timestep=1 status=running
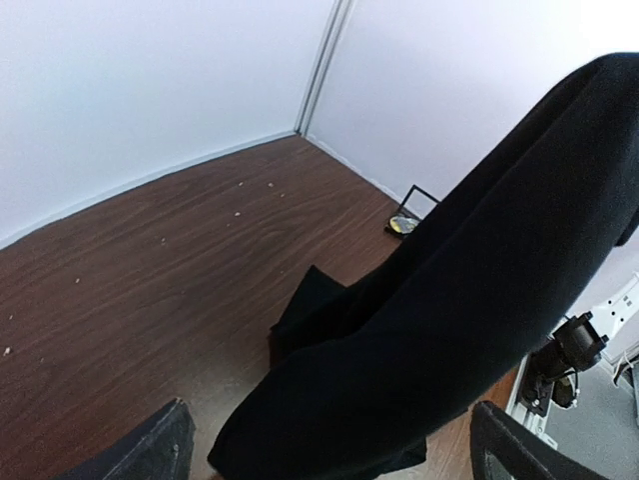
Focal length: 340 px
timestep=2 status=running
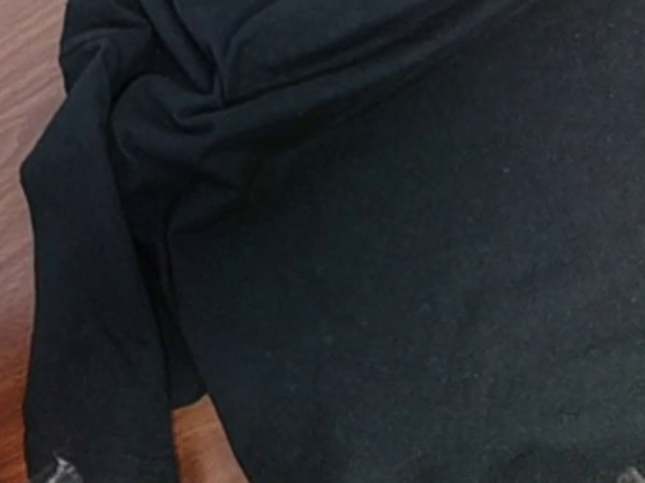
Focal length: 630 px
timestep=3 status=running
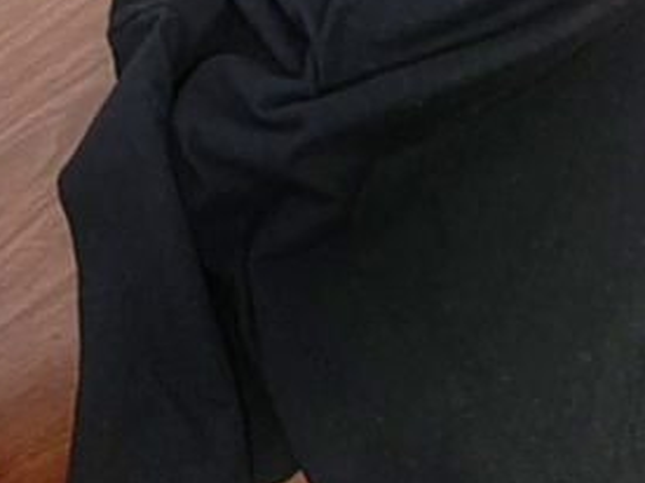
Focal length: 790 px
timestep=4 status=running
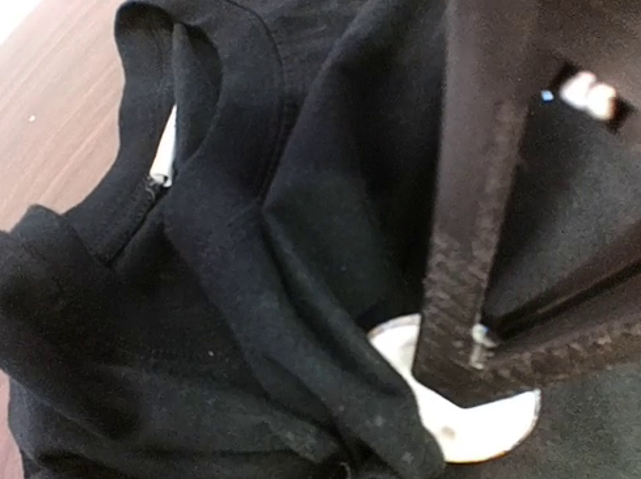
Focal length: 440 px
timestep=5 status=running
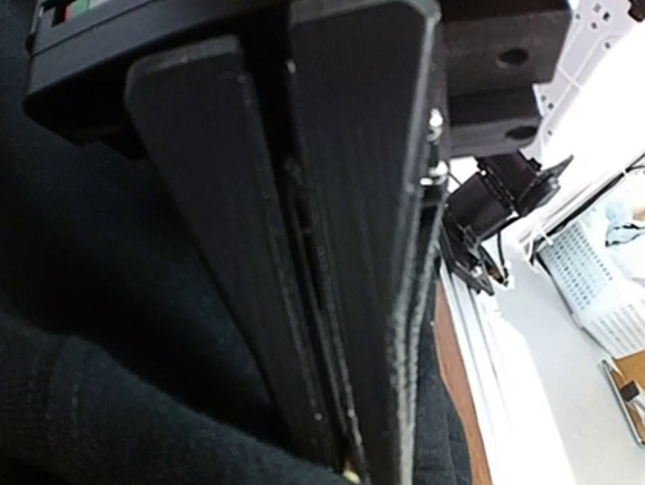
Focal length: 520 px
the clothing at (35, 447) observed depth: 0.06 metres
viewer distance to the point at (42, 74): 0.08 metres
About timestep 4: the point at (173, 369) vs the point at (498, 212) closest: the point at (498, 212)
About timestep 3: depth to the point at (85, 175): 0.28 metres
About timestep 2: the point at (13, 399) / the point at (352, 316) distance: 0.18 metres
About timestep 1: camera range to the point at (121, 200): 0.49 metres
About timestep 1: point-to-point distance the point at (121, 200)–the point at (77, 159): 0.11 metres
